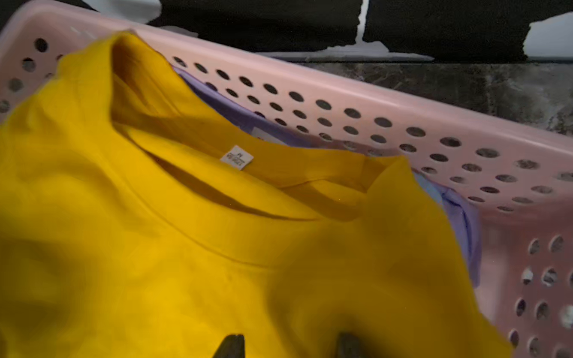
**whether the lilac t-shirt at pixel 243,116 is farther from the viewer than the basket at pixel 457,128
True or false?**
True.

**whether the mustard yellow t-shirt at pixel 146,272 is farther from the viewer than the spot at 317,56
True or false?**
False.

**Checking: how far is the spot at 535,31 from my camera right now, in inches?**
Looks like 7.3 in.

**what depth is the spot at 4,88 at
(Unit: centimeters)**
I'd say 16.8 cm.

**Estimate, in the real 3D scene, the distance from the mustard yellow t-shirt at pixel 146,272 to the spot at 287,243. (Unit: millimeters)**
roughly 75 mm

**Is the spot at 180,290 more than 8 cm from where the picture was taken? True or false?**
True.

